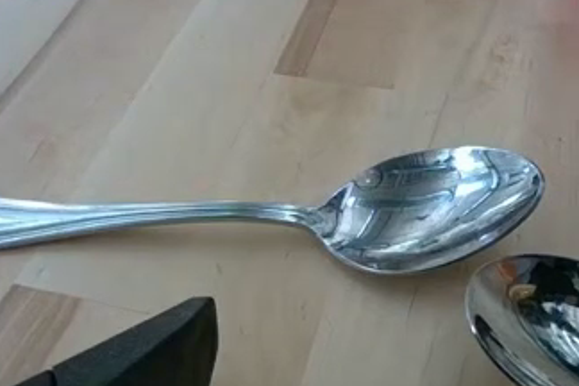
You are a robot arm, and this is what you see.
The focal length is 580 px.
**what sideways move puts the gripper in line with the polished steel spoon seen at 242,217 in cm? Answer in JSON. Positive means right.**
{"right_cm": -4.8}

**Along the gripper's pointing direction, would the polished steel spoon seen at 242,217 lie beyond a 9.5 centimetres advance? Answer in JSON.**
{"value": false}

